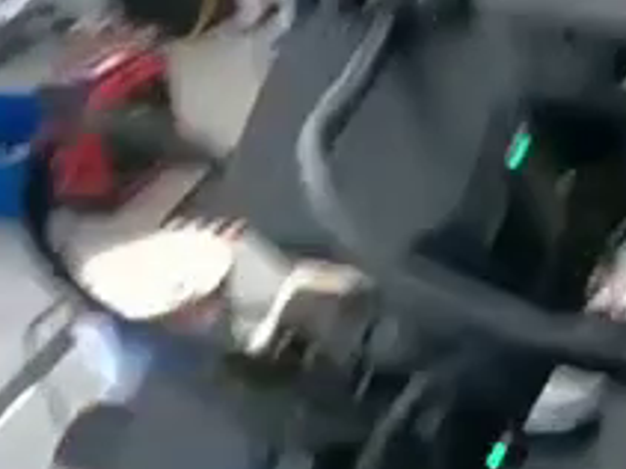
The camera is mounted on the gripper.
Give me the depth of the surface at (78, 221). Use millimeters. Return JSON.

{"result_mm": 3150}

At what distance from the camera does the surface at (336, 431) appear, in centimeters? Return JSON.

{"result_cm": 25.7}

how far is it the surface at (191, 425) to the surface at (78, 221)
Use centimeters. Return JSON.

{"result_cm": 293.9}

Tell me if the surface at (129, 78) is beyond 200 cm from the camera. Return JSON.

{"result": true}

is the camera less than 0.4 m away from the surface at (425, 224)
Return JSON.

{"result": true}

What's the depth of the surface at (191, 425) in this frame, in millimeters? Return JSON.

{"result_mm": 284}

